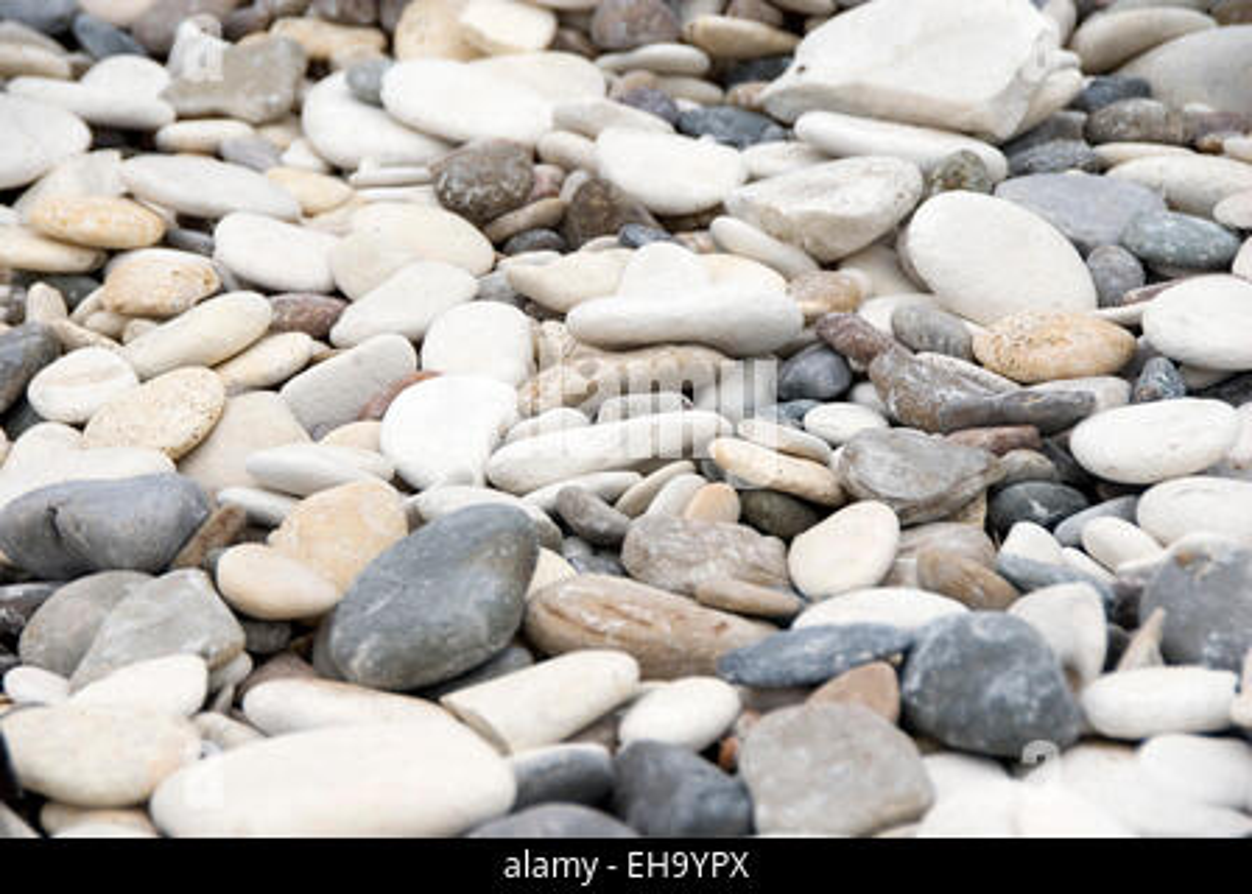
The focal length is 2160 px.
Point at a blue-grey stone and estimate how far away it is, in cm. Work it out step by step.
Position in the image: (437, 602)
Edges: (342, 671), (532, 526)
Apparent span = √((532 - 342)² + (671 - 526)²) = 239 px
Physical span ≈ 5.7 cm
Depth = focal length × physical span / apparent span = 2160 × 5.7 / 239 = 51.5 cm
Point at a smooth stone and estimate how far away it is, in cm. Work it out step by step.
Position in the image: (350, 789)
Edges: (152, 803), (510, 772)
Apparent span = √((510 - 152)² + (803 - 772)²) = 359 px
Physical span ≈ 7.7 cm
Depth = focal length × physical span / apparent span = 2160 × 7.7 / 359 = 46.3 cm
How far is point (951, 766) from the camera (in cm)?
48.1
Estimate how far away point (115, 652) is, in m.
0.524
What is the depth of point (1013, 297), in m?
0.677
